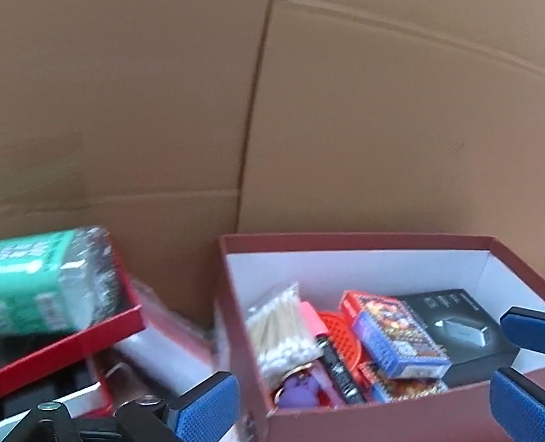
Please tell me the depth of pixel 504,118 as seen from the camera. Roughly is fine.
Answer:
41 centimetres
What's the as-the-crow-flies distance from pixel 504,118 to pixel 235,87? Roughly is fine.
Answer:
28 centimetres
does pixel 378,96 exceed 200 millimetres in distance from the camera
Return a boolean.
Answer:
true
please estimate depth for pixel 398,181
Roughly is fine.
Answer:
41 centimetres
